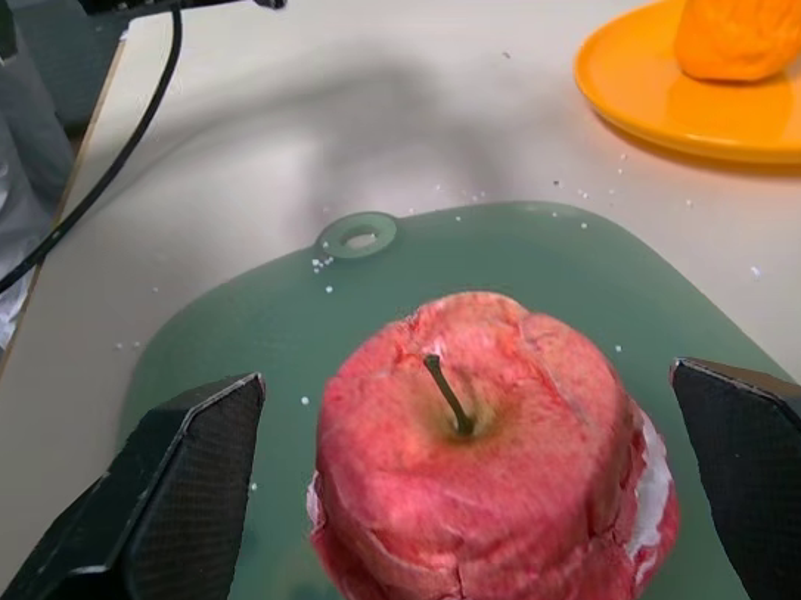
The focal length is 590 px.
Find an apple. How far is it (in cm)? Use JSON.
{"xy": [486, 472], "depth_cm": 9.3}
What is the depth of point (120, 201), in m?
0.330
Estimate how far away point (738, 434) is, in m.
0.081
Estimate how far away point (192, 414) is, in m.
0.075
